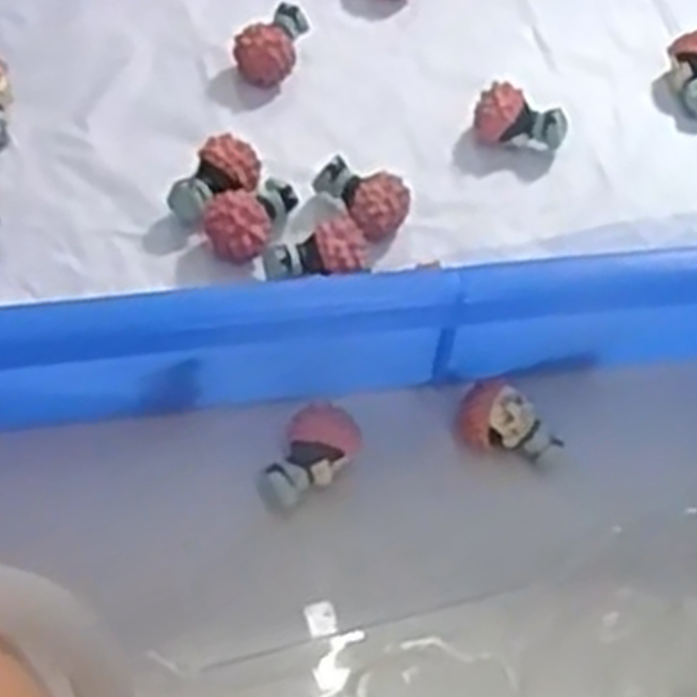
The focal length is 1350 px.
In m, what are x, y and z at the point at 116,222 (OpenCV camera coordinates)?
(-0.069, -0.038, 0.409)

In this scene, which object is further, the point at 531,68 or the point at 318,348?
the point at 531,68

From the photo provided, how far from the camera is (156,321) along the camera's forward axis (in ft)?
1.067

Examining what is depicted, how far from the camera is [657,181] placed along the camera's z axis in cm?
43.5

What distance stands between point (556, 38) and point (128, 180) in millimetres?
158

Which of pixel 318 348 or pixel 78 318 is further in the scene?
pixel 318 348

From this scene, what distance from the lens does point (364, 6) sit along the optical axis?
0.473m

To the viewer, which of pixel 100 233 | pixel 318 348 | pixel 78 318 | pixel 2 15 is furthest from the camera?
pixel 2 15

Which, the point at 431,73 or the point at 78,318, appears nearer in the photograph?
the point at 78,318

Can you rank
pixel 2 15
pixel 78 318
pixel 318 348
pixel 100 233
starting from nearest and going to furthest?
1. pixel 78 318
2. pixel 318 348
3. pixel 100 233
4. pixel 2 15

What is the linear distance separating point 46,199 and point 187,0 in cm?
9.6

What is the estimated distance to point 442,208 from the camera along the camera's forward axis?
421mm

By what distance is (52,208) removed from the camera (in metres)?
0.409

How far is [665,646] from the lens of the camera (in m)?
0.344

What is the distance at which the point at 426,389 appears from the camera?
15.08 inches

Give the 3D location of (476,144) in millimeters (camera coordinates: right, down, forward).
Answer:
(41, -66, 437)

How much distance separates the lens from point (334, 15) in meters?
0.469

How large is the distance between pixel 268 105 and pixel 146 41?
0.047 meters

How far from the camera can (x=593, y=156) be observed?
0.437 meters

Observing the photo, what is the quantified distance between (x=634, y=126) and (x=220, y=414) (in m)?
0.177

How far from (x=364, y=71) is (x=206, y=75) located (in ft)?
0.172

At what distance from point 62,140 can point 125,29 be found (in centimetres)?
4.9

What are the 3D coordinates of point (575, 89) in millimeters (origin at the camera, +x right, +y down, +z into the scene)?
(77, -88, 453)
